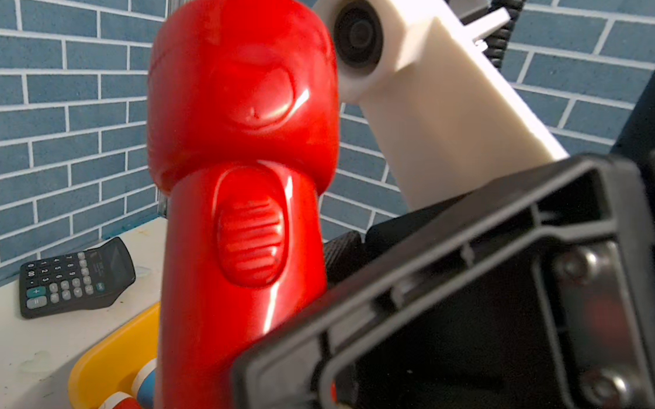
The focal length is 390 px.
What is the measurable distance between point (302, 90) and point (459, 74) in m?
0.060

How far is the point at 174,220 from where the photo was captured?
0.069 meters

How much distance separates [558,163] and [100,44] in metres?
0.613

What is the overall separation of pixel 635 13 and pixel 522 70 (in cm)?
10.6

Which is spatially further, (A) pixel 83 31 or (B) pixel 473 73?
(A) pixel 83 31

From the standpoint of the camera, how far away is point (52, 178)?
19.58 inches

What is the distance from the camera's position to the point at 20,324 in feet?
1.291

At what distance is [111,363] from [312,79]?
0.365 metres

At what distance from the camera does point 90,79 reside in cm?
52.0

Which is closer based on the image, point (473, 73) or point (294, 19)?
point (294, 19)

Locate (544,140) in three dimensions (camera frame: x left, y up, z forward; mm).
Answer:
(-54, 15, 117)

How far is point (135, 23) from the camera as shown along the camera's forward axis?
1.884 feet

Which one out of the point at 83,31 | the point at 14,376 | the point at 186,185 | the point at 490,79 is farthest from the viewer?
the point at 83,31

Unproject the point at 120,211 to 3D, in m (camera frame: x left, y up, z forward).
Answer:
(0.372, -0.011, 0.645)

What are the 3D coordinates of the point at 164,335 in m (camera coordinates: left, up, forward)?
(0.029, -0.022, 0.064)

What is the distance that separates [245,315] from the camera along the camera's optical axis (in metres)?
0.062

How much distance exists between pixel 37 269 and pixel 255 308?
1.789ft

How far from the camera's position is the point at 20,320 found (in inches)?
15.74

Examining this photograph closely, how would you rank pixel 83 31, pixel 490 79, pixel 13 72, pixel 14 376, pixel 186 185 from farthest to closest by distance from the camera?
pixel 83 31 > pixel 13 72 > pixel 14 376 > pixel 490 79 > pixel 186 185

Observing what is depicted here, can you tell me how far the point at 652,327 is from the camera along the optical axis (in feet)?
0.235

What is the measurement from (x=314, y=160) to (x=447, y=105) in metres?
0.061

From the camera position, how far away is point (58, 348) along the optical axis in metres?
0.384

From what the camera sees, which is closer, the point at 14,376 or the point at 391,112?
the point at 391,112
